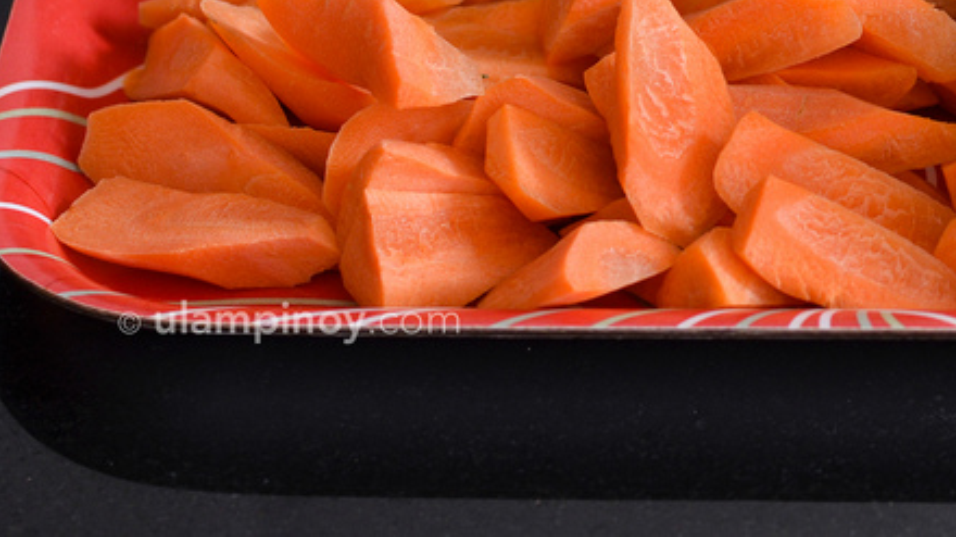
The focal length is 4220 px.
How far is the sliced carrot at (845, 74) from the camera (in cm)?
76.5
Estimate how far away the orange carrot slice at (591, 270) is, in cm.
72.5
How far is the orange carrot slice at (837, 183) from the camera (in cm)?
74.4
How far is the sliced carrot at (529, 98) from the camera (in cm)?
74.9
